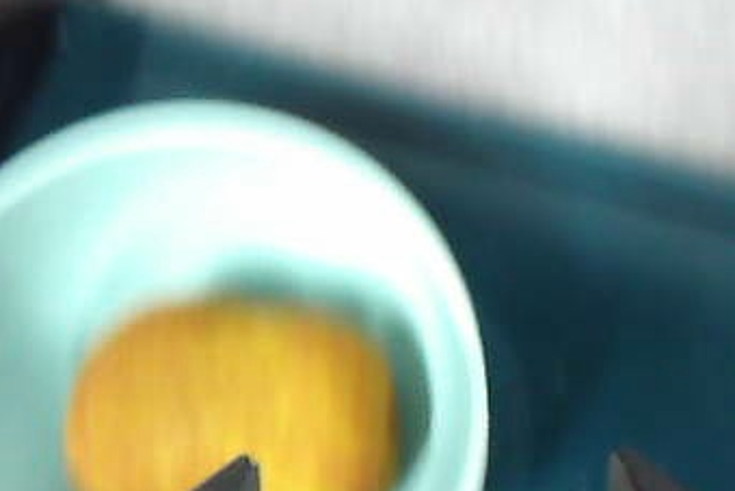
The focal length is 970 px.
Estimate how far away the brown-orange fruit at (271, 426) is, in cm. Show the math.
Actual size ≈ 6.8 cm
Edges: (71, 396), (398, 446)
Size in the image = √((398 − 71)² + (446 − 396)²) = 331 px
Depth = focal length × actual size / size in the image = 970 × 6.8 / 331 = 19.9 cm
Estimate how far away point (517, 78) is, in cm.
24.8
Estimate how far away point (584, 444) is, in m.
0.224
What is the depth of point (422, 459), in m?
0.202
